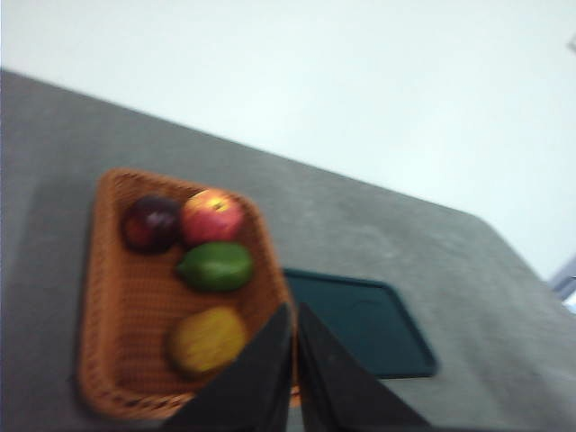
How far is the dark purple fruit @ (150, 224) beyond where the jaws currently end, along the gripper axis (cm)? No need to be exact. Write numbers in words. -> Thirty centimetres.
The red apple: how far in front of the fingers, along the direction the hand points (cm)? No need to be exact. Write numbers in words. -> Thirty-three centimetres.
How far is the glossy green fruit @ (217, 266) in front of your fingers, counting only the direction they point (cm)? No need to be exact. Write numbers in words. -> Twenty-eight centimetres.
